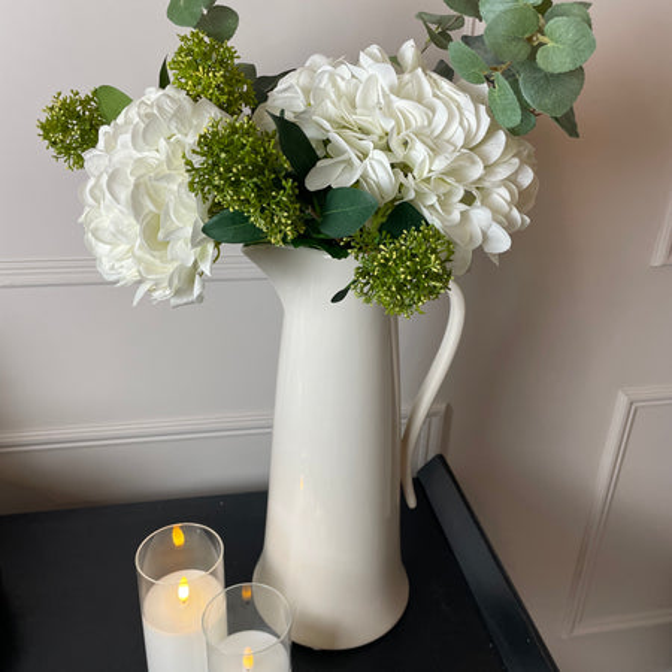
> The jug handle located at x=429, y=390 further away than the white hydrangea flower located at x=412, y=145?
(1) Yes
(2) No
1
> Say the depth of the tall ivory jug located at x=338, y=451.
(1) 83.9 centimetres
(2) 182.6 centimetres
1
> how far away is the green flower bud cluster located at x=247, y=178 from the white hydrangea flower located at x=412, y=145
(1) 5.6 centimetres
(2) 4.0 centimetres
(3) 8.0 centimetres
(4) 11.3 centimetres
4
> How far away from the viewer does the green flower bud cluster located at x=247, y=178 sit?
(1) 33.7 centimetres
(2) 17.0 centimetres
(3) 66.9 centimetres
3
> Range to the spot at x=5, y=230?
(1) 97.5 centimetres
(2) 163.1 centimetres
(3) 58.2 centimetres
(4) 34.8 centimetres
1
